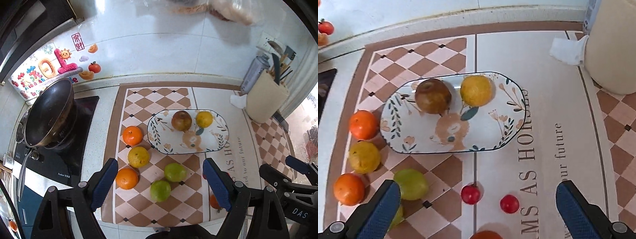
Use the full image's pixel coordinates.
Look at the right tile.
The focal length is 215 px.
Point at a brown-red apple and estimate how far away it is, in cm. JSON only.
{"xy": [432, 95], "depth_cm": 35.7}
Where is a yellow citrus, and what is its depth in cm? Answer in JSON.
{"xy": [476, 90], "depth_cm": 35.8}
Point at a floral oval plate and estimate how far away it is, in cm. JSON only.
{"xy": [500, 127], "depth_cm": 37.3}
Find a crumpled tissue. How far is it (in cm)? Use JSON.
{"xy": [567, 49], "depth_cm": 42.4}
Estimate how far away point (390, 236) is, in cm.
32.1
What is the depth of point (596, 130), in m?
0.35
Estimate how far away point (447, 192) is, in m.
0.34
